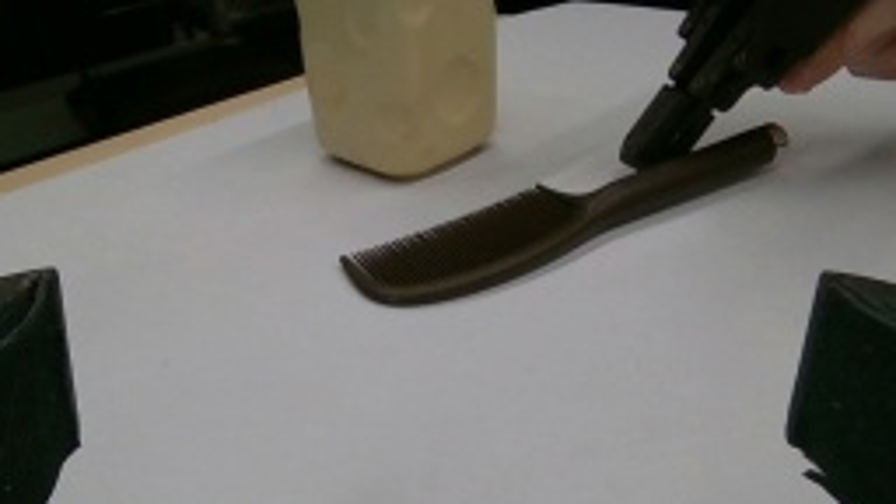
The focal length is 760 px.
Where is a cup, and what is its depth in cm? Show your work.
Location: (397, 43)
Edges: (302, 54), (495, 54)
Size in the image = 495 - 302 = 193 px
True size: about 9.9 cm
Distance from the camera = focal length * true size / size in the image = 760 * 9.9 / 193 = 39.0 cm
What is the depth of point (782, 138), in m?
0.37
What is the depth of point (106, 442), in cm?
24.8
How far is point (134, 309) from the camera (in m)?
0.32
